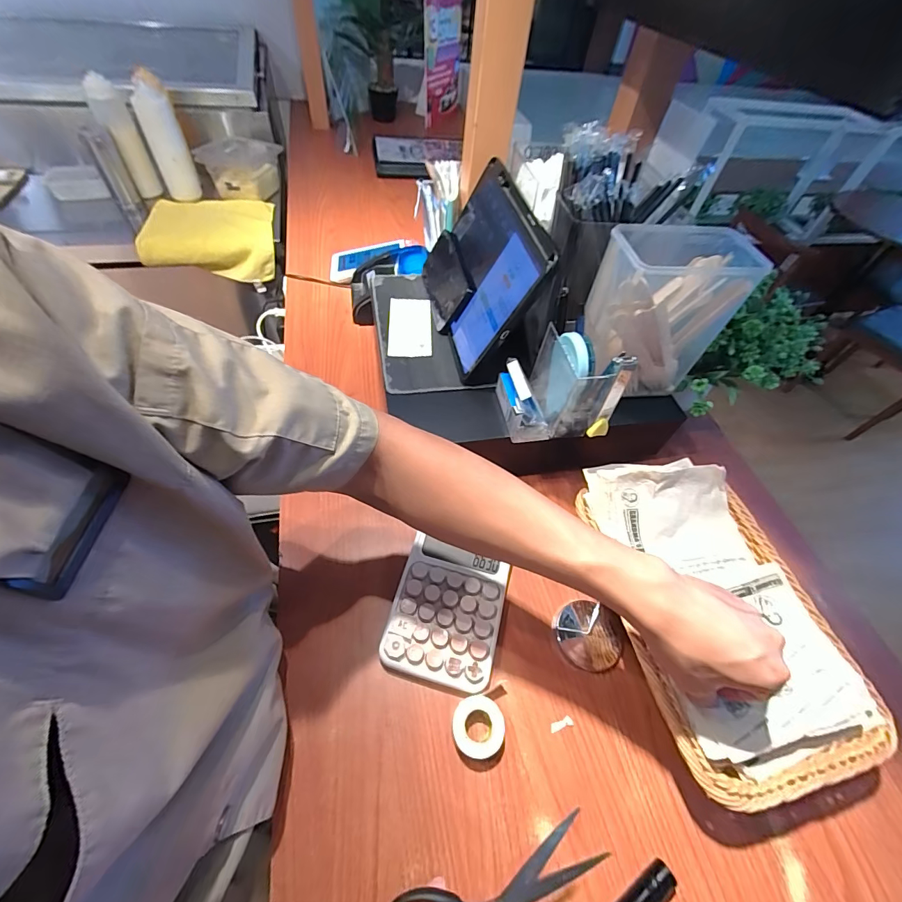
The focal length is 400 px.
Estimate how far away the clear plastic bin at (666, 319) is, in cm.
46.1
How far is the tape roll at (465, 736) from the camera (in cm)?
36.4
